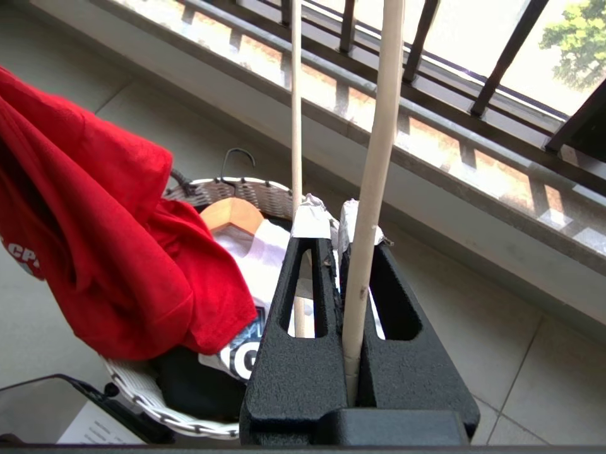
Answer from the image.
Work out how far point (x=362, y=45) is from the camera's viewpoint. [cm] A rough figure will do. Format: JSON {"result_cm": 73}
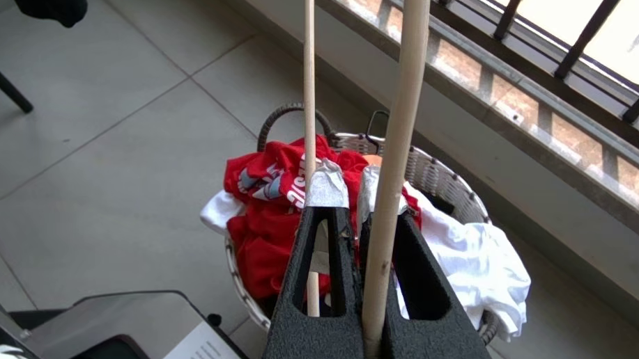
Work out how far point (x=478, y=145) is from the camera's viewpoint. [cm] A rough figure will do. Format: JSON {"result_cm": 90}
